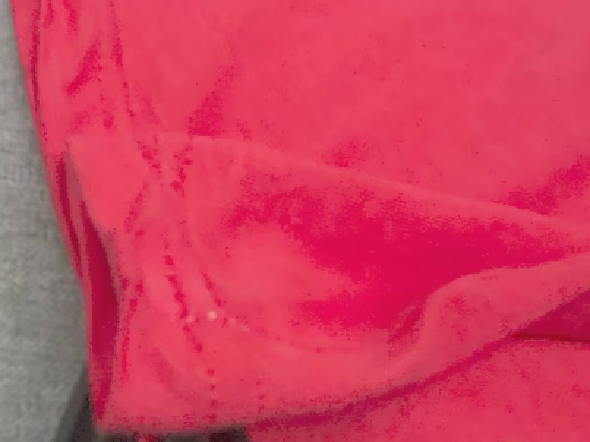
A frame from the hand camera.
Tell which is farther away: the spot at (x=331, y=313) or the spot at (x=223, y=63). The spot at (x=223, y=63).
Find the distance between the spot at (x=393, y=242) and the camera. About 0.123 m.
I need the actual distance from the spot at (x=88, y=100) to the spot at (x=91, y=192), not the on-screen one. About 0.025 m.
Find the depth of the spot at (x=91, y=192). About 0.104 m.
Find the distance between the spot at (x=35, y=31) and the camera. About 0.130 m.
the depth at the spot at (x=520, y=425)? About 0.119 m.
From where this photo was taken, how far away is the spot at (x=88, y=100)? About 0.122 m.
